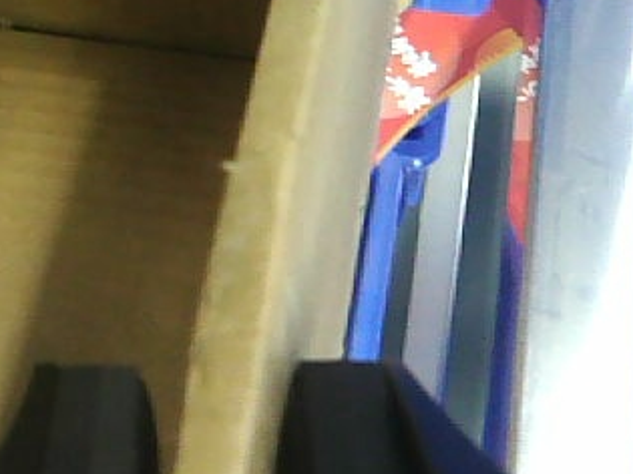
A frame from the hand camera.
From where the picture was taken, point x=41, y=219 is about 304 millimeters away.
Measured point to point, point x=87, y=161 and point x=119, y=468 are 237 millimeters apart.
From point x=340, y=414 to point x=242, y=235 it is 20 millimeters.
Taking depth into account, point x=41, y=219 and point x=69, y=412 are 220 millimeters apart.
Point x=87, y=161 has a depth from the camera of 313 millimeters.
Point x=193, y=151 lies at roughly 317 millimeters from the camera.
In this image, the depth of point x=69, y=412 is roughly 94 millimeters.
